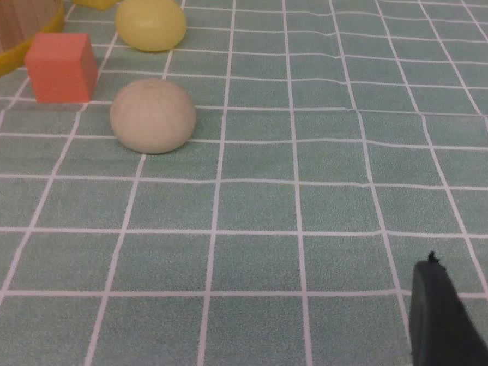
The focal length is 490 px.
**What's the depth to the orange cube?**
The orange cube sits about 33.0 cm away.

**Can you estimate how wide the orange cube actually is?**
Somewhere near 4.7 cm.

